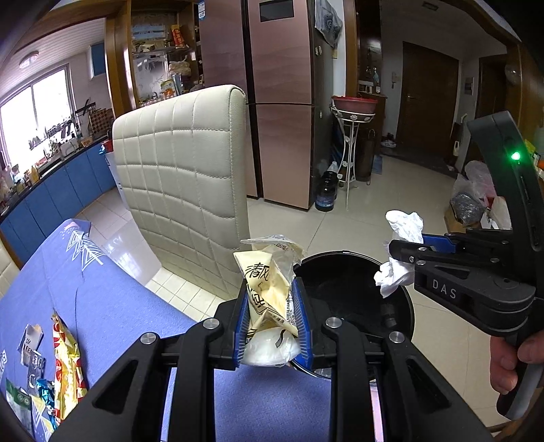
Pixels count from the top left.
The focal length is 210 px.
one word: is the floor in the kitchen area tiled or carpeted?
tiled

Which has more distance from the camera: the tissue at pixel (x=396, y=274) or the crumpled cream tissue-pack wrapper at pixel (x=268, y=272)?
the tissue

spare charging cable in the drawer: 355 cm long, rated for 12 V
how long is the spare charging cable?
355 cm

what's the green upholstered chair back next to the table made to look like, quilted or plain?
it's cream, not green, and quilted

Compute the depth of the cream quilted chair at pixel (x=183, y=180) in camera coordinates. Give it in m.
about 0.326 metres

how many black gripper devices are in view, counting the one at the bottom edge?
There are two black grippers.

